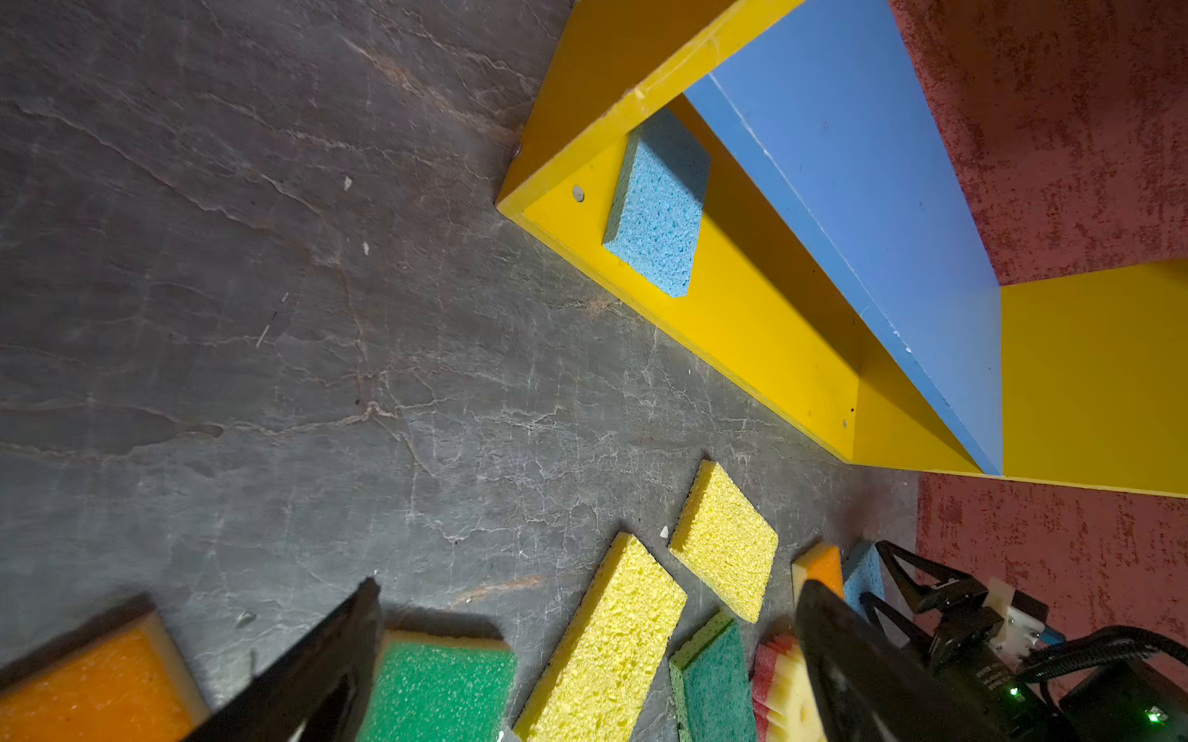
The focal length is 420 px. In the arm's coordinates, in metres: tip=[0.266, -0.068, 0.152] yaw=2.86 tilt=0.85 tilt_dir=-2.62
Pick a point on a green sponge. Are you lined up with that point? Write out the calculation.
Green sponge: pixel (707, 666)
Going straight down, the gripper lands at: (404, 505)
Gap right in the picture ≈ 0.216 m
Gap up in the picture ≈ -0.134 m
Picture right, in the arm's axes = (cos(yaw), sin(yaw)) = (cos(2.86), sin(2.86)) = (-0.961, 0.278)
Picture up, in the arm's axes = (-sin(yaw), cos(yaw)) = (-0.278, -0.961)
Move = gap right × picture right + gap up × picture up = 0.216 × (-0.961, 0.278) + (-0.134) × (-0.278, -0.961) = (-0.170, 0.189) m
Goal = tip + move = (0.266, -0.068) + (-0.170, 0.189) = (0.096, 0.121) m
Length of the move = √((-0.170)² + 0.189²) = 0.254 m
Lined up (within 0.02 m)? 0.254 ≥ 0.02, so no
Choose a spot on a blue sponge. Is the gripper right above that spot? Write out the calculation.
Blue sponge: pixel (653, 225)
Going straight down, the gripper lands at: (404, 505)
Gap right in the picture ≈ 0.151 m
Gap up in the picture ≈ 0.165 m
Picture right, in the arm's axes = (cos(yaw), sin(yaw)) = (cos(2.86), sin(2.86)) = (-0.961, 0.278)
Picture up, in the arm's axes = (-sin(yaw), cos(yaw)) = (-0.278, -0.961)
Move = gap right × picture right + gap up × picture up = 0.151 × (-0.961, 0.278) + 0.165 × (-0.278, -0.961) = (-0.191, -0.117) m
Goal = tip + move = (0.266, -0.068) + (-0.191, -0.117) = (0.075, -0.185) m
Length of the move = √((-0.191)² + (-0.117)²) = 0.224 m
Lined up (within 0.02 m)? 0.224 ≥ 0.02, so no
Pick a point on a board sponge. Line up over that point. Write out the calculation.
Board sponge: pixel (588, 697)
Going straight down, the gripper lands at: (404, 505)
Gap right in the picture ≈ 0.104 m
Gap up in the picture ≈ -0.115 m
Picture right, in the arm's axes = (cos(yaw), sin(yaw)) = (cos(2.86), sin(2.86)) = (-0.961, 0.278)
Picture up, in the arm's axes = (-sin(yaw), cos(yaw)) = (-0.278, -0.961)
Move = gap right × picture right + gap up × picture up = 0.104 × (-0.961, 0.278) + (-0.115) × (-0.278, -0.961) = (-0.068, 0.139) m
Goal = tip + move = (0.266, -0.068) + (-0.068, 0.139) = (0.198, 0.071) m
Length of the move = √((-0.068)² + 0.139²) = 0.155 m
Lined up already (within 0.02 m)? 0.155 ≥ 0.02, so no
